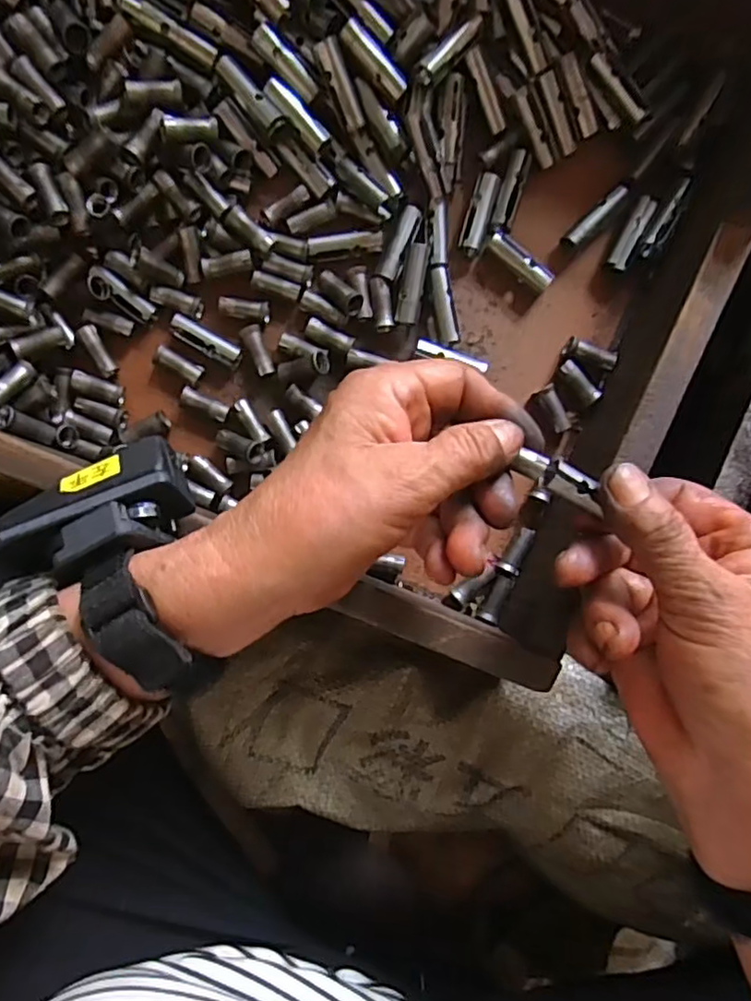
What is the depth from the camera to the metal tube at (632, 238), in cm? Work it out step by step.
Opposite edges: (649, 196), (612, 270)
Real span across the line of sight ≈ 4.2 cm
Apparent span = √((649 - 612)² + (270 - 196)²) = 83 px
Focal length ≈ 630 px
Distance = focal length × real span / apparent span = 630 × 4.2 / 83 = 31.9 cm
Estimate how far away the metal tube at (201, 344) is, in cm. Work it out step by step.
Opposite edges: (170, 321), (240, 362)
Real span across the line of sight ≈ 4.1 cm
Apparent span = √((240 - 170)² + (362 - 321)²) = 81 px
Distance = focal length × real span / apparent span = 630 × 4.1 / 81 = 31.9 cm
